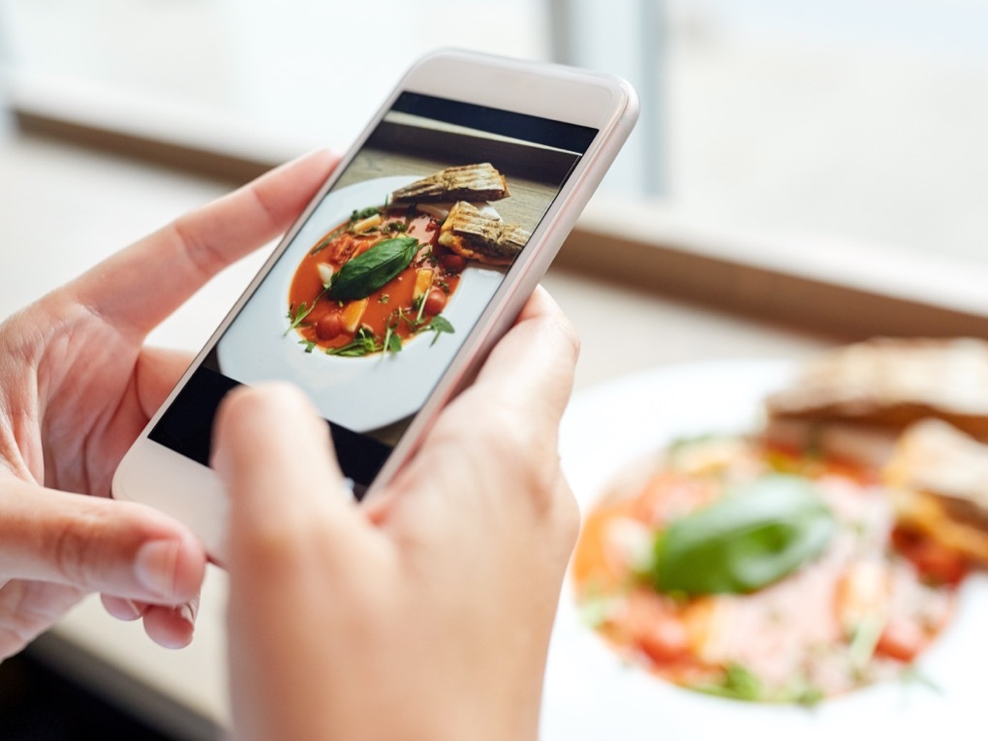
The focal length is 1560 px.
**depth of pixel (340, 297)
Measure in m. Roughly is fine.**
0.37 m.

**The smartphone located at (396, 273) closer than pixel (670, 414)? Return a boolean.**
True

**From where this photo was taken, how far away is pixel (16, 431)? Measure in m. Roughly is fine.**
0.38 m.

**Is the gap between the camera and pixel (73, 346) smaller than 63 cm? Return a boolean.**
True

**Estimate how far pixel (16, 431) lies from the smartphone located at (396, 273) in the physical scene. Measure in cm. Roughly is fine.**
10 cm.

